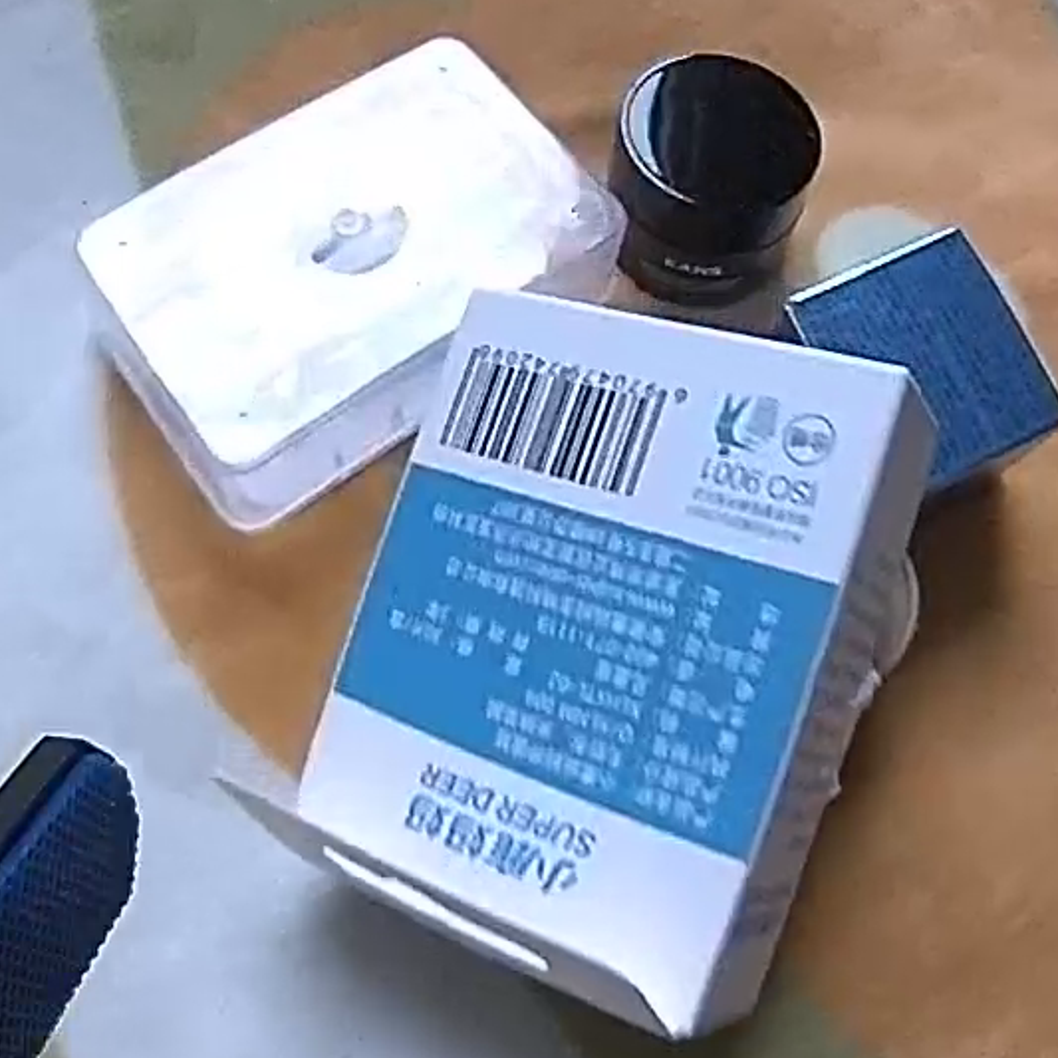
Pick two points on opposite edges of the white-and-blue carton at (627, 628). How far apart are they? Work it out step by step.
Real span ≈ 8.2 cm
Edge pixels: (504, 958), (737, 337)
Span in pixels = √((737 − 504)² + (958 − 337)²) = 663 px
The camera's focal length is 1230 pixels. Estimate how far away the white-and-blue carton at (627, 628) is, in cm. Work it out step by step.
Distance from the camera = focal length × real span ÷ span in pixels = 1230 × 8.2 ÷ 663 = 15.2 cm
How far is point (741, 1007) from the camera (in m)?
0.140
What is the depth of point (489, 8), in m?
0.225
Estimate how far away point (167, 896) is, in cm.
15.5
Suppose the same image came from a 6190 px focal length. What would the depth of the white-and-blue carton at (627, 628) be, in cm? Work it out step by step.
Distance from the camera = focal length × real span ÷ span in pixels = 6190 × 8.2 ÷ 663 = 76.6 cm
